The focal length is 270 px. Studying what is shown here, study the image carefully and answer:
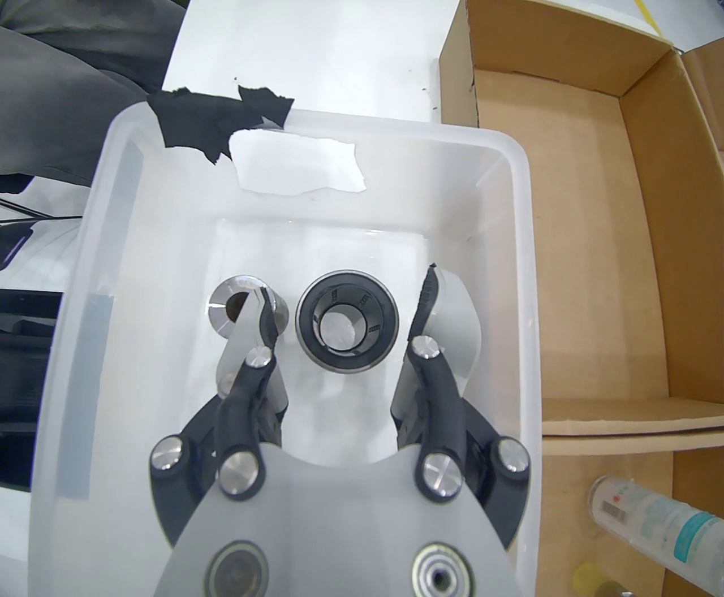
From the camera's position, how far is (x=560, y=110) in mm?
251

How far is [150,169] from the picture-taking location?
0.449 feet

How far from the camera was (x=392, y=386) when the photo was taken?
0.647 feet

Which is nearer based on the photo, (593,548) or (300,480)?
(300,480)

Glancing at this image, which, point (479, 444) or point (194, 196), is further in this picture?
point (194, 196)

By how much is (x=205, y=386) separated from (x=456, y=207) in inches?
8.32

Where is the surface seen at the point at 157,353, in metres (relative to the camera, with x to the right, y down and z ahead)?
(-0.127, 0.042, 0.170)

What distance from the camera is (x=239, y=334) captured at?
10.0 cm

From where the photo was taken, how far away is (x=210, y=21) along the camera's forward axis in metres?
0.26

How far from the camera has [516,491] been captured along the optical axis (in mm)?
62

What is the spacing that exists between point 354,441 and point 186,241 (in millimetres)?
191

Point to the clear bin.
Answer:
(511, 227)

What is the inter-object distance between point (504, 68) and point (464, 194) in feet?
0.66

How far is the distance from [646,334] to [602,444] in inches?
5.93

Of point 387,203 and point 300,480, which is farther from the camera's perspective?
point 387,203

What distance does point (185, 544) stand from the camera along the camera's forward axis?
1.82 inches

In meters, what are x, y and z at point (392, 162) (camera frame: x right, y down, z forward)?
(0.021, -0.068, 0.145)

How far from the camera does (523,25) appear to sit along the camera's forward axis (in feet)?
0.69
